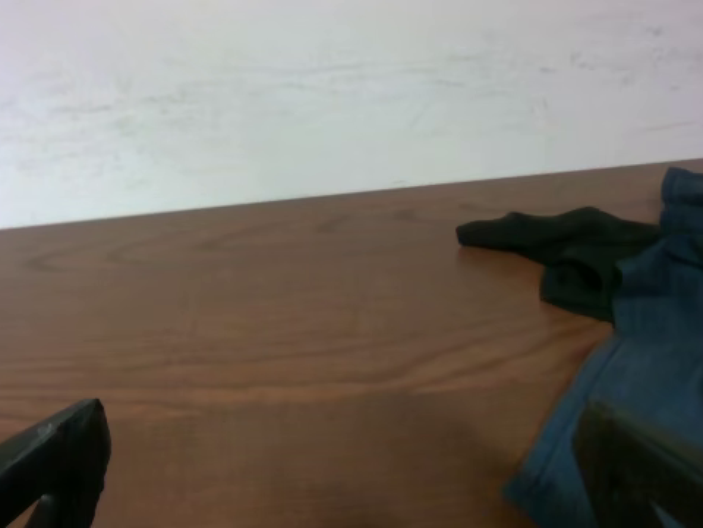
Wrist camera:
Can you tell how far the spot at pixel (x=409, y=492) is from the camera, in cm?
It's roughly 26.2 centimetres from the lens.

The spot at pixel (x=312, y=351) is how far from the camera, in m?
That's 0.365 metres.

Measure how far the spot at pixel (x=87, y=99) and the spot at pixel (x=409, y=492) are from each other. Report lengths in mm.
I'd say 530 millimetres.

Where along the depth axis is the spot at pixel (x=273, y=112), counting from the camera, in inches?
Roughly 21.7 inches from the viewpoint.

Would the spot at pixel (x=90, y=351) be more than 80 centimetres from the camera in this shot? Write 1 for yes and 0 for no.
0

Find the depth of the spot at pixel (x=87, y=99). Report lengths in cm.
That's 52.9 centimetres.

